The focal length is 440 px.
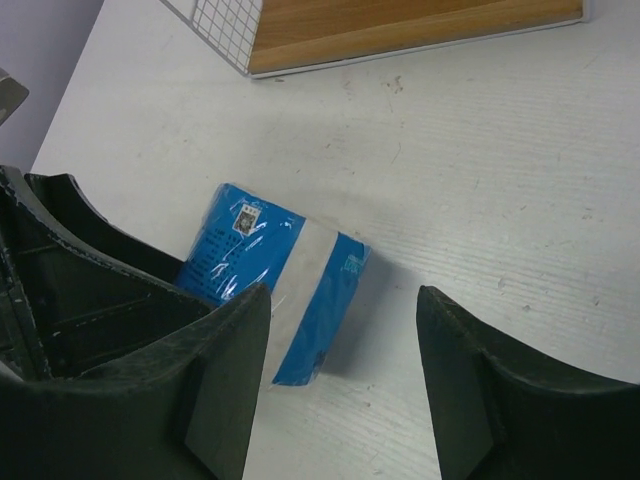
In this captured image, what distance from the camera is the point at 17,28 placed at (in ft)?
2.035

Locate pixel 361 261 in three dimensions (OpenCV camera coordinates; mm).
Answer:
(25, 13, 255)

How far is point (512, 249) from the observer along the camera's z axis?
271mm

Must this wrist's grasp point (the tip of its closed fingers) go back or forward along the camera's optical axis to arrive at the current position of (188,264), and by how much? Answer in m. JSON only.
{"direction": "forward", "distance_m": 0.104}

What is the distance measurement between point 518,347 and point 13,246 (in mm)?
207

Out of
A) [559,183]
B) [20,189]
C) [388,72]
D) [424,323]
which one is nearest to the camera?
[424,323]

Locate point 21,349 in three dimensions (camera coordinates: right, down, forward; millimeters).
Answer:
(-130, 48, 197)

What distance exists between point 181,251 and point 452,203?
10.38 inches

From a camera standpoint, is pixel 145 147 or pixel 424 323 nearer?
pixel 424 323

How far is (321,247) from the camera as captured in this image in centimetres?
23.8

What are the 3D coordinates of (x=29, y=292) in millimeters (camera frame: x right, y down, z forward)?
(-128, 23, 200)

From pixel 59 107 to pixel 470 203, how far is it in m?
0.604

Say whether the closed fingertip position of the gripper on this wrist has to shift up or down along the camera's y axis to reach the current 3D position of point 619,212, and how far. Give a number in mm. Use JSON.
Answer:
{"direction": "up", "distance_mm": 34}

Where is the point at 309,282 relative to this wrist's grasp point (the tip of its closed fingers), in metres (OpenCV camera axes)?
(-0.013, 0.005, 0.088)

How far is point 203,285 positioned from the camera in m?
0.243

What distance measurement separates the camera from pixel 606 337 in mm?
232

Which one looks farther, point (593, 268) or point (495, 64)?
point (495, 64)

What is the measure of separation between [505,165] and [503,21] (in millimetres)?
108

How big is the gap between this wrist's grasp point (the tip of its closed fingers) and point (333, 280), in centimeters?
9.5

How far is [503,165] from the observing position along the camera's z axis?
287mm

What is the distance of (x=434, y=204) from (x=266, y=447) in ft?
0.717

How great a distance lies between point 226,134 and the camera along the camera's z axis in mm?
439

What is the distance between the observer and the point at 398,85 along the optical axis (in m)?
0.349

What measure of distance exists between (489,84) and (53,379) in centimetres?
31.8

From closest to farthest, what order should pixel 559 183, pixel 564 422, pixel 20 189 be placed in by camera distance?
pixel 564 422, pixel 20 189, pixel 559 183

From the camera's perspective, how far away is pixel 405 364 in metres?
0.288
